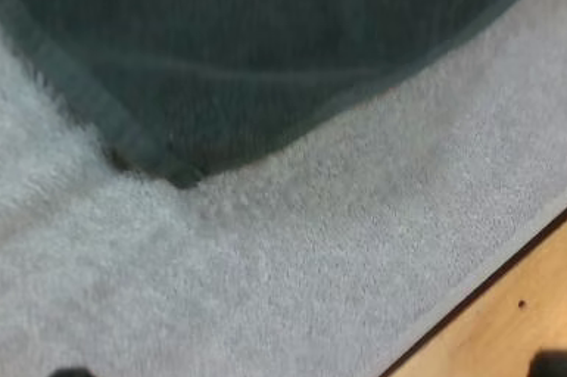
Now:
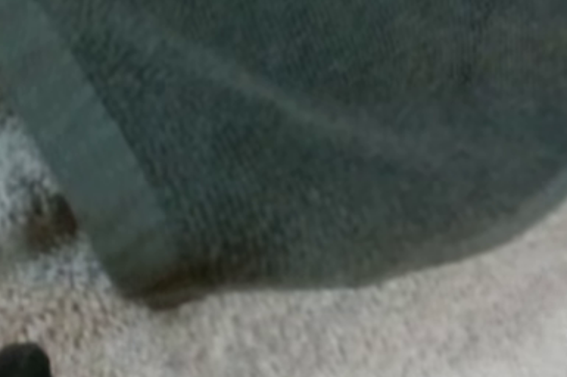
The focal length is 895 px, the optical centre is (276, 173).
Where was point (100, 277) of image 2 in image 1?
[156, 178]
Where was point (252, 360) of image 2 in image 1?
[248, 210]
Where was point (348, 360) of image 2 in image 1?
[307, 205]
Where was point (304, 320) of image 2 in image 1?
[275, 187]
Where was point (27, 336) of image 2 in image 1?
[125, 209]
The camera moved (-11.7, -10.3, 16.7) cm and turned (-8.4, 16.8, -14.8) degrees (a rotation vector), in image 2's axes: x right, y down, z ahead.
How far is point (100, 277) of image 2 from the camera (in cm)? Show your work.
Same point in image 1: (156, 178)
Lens distortion: small
Without the rotation = (156, 178) rotated by (8.4, -16.8, 14.8) degrees = (-110, -29)
Parallax in y = -29 - 277 = -306 px
Pixels from centre = -29 - 173 = -202 px
Depth = (focal length * move down - pixels from centre * move ahead) / parallax = (895 * (-10.3) - (-202) * 16.7) / (-306) = (-9218.5 - (-3373.4)) / (-306) = -5845.1 / (-306) = 19.1 cm
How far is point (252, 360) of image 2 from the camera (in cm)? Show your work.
Same point in image 1: (248, 210)
Lens distortion: small
Without the rotation = (248, 210) rotated by (8.4, -16.8, 14.8) degrees = (-15, 33)
Parallax in y = 33 - 360 = -327 px
Pixels from centre = 33 - 173 = -140 px
Depth = (focal length * move down - pixels from centre * move ahead) / parallax = (895 * (-10.3) - (-140) * 16.7) / (-327) = (-9218.5 - (-2338)) / (-327) = -6880.5 / (-327) = 21.0 cm
